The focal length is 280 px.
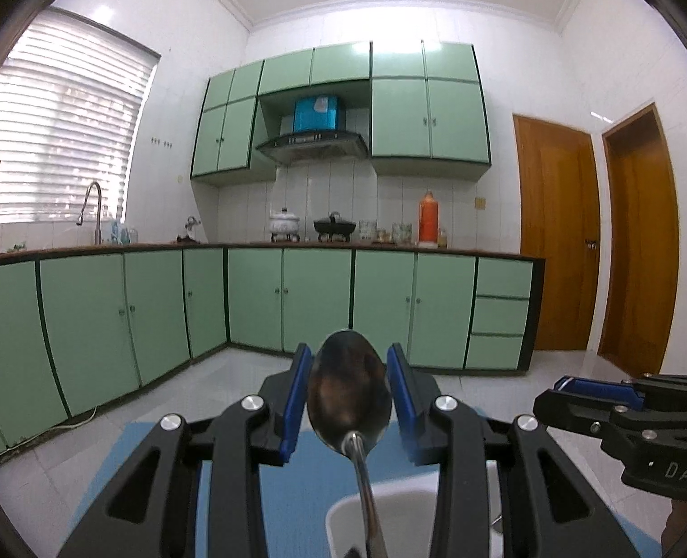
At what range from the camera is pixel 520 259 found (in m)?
1.38

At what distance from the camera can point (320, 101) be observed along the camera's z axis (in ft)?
5.98

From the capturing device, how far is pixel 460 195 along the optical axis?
1.94 m

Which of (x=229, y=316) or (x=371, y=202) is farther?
(x=371, y=202)

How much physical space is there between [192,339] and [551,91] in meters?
3.60

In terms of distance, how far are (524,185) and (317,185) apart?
171.3 centimetres

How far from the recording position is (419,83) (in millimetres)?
1488

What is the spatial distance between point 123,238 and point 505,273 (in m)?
2.40

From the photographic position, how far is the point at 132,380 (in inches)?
40.13

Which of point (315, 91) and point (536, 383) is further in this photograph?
point (315, 91)

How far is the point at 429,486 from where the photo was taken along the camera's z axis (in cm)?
12.8

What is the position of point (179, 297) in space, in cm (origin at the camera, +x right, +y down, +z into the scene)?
(-96.1, 10.1, 142.5)

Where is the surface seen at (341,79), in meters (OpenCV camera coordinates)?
(-0.025, -1.436, 1.614)

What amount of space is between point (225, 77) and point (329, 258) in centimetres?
196.9

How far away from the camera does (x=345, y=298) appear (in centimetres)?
167.1

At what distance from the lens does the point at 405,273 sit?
1563 mm

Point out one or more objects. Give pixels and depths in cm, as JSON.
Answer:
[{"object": "plain steel spoon", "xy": [348, 394], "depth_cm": 9.8}]

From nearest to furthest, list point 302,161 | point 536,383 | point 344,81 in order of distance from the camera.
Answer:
point 536,383 < point 344,81 < point 302,161
